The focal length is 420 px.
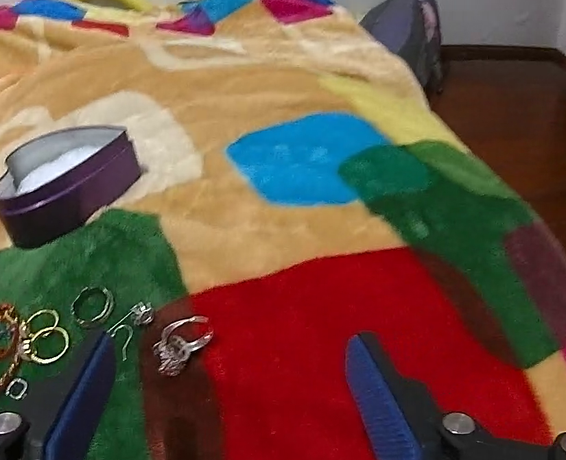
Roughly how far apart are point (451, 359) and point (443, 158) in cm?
15.6

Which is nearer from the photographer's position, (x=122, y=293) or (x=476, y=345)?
(x=476, y=345)

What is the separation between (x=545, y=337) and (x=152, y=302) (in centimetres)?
18.7

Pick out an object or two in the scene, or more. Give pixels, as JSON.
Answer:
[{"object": "silver ring", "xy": [189, 345]}]

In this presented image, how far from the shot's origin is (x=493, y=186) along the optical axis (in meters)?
0.253

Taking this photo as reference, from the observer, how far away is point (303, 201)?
0.748 ft

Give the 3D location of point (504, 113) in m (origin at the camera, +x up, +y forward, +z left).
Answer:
(0.428, 1.392, -0.841)

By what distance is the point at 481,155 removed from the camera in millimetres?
1222

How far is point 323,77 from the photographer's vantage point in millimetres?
353

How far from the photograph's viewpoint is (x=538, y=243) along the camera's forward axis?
0.218 metres

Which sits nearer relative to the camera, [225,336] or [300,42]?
[225,336]

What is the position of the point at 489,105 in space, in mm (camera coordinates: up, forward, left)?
(462, 1426, -794)

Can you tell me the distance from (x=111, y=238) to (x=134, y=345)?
73 millimetres

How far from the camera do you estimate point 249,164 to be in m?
0.262

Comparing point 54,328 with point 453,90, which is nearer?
point 54,328

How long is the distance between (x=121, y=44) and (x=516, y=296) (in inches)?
17.10

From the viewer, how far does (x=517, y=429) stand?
13.6cm

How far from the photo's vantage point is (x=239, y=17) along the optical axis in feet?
2.290
